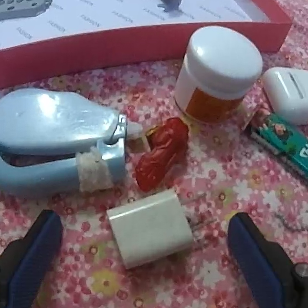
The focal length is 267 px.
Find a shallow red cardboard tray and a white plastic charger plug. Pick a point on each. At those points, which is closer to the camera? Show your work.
Shallow red cardboard tray: pixel (111, 52), depth ≈ 15.4 cm
White plastic charger plug: pixel (150, 234), depth ≈ 9.6 cm
Depths: 9.6 < 15.4
Answer: white plastic charger plug
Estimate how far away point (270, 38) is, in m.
0.170
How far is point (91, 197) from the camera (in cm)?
12.6
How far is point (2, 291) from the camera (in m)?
0.064
